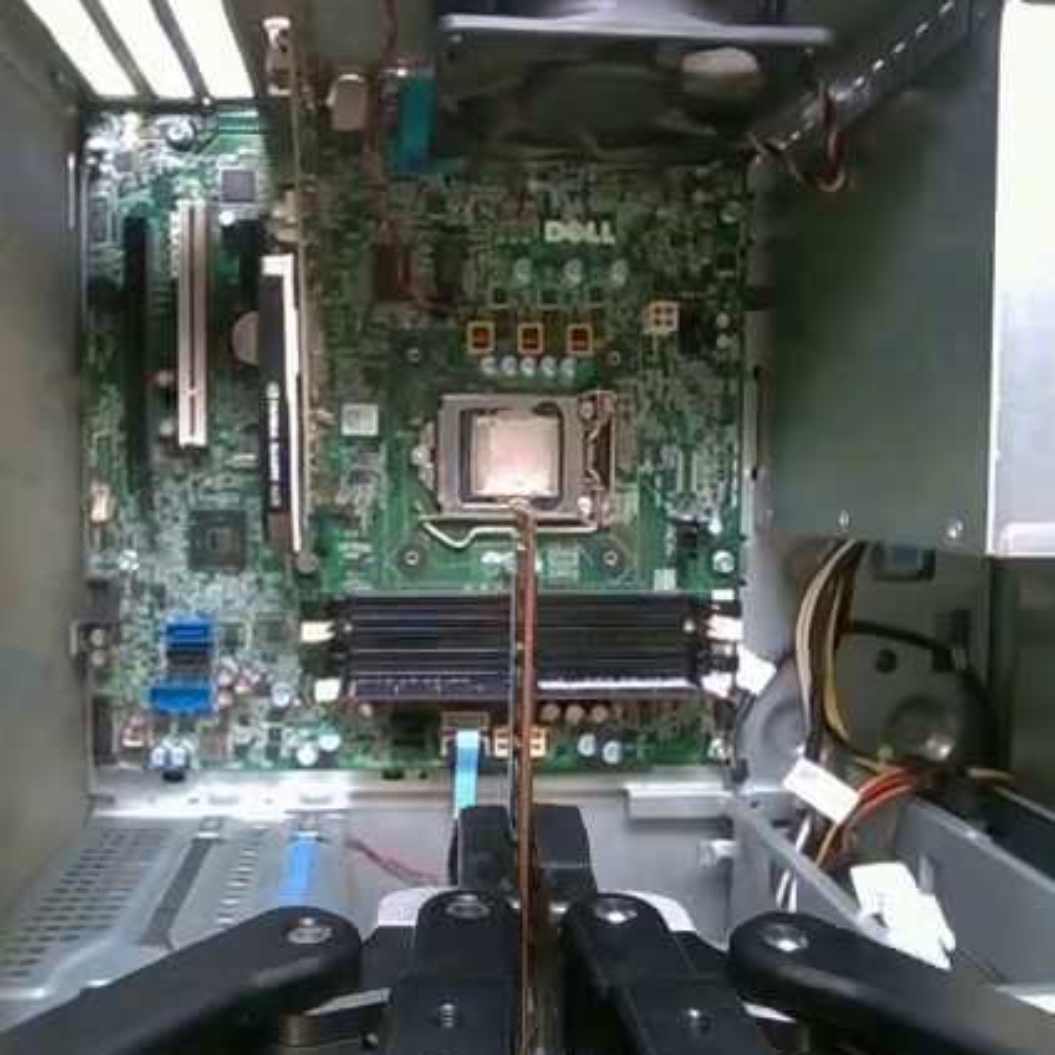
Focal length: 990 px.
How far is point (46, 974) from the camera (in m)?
0.254
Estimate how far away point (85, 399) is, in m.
0.360
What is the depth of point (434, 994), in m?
0.096
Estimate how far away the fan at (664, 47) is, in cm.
23.2
